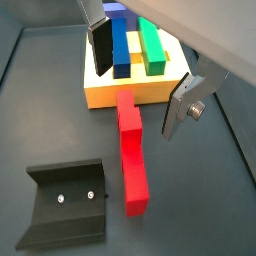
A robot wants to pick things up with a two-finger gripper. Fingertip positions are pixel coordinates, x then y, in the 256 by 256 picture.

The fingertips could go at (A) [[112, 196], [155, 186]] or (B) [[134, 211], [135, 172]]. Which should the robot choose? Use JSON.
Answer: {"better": "A", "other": "finger_hits_object"}

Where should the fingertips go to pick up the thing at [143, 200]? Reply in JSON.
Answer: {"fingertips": [[114, 150], [148, 149]]}

